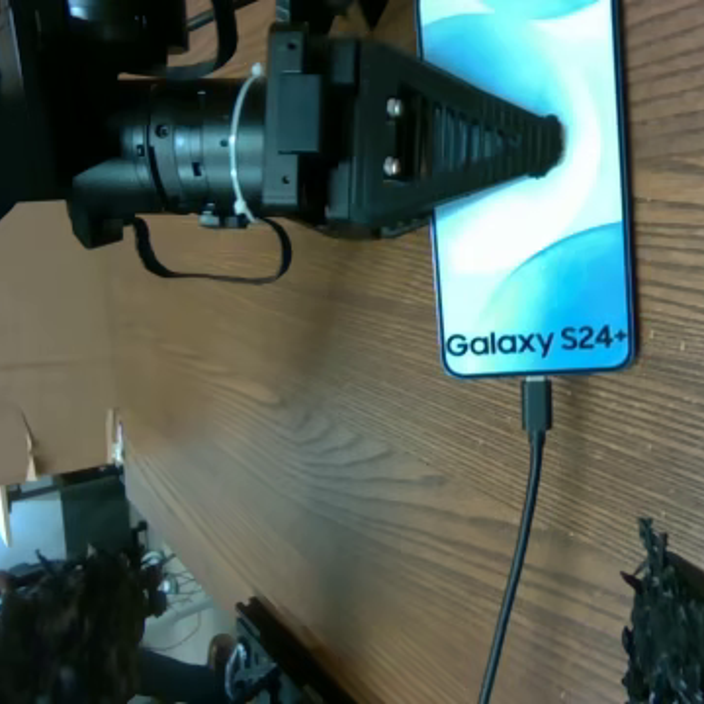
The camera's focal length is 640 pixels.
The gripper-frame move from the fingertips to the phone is 54 mm right, 6 mm up and 181 mm forward.
